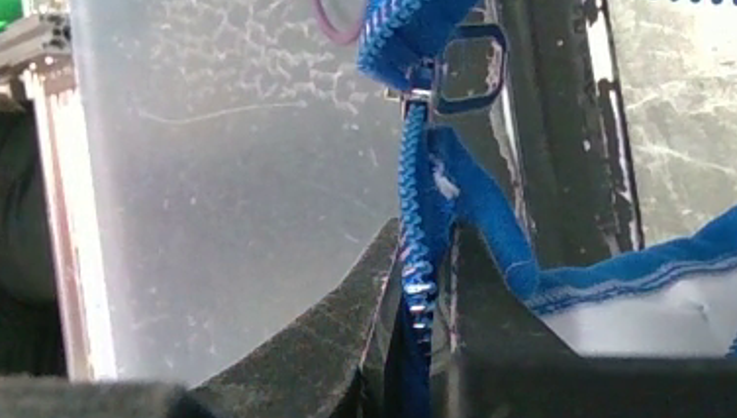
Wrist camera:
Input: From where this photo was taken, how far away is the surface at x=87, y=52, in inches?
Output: About 29.1 in.
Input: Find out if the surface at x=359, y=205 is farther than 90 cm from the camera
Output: No.
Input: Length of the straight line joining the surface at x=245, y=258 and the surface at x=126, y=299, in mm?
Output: About 168 mm.
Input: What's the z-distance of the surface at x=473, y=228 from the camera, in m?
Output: About 0.133 m.
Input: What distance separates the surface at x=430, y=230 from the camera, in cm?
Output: About 12.8 cm.
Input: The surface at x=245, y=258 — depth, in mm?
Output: About 617 mm.
